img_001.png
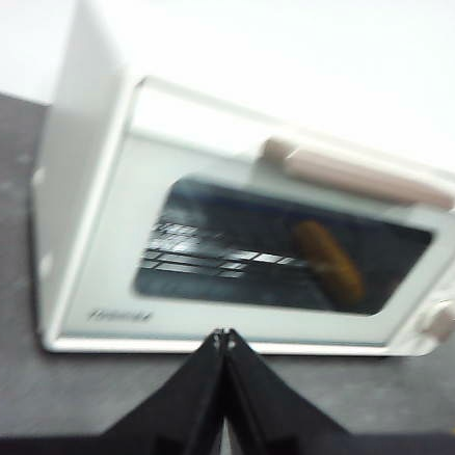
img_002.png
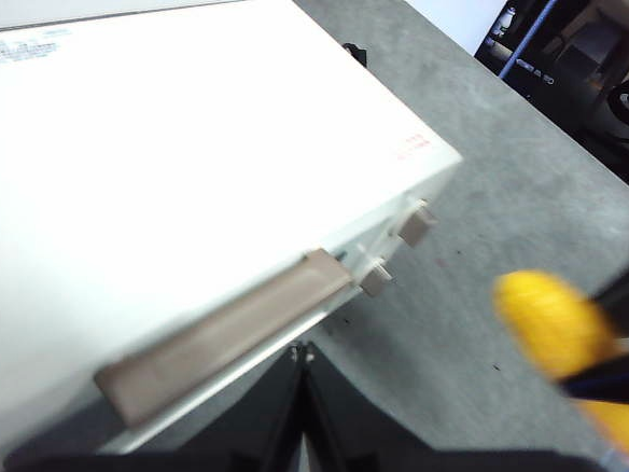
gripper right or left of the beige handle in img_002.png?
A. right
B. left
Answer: A.
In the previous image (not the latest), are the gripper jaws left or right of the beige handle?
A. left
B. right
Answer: A.
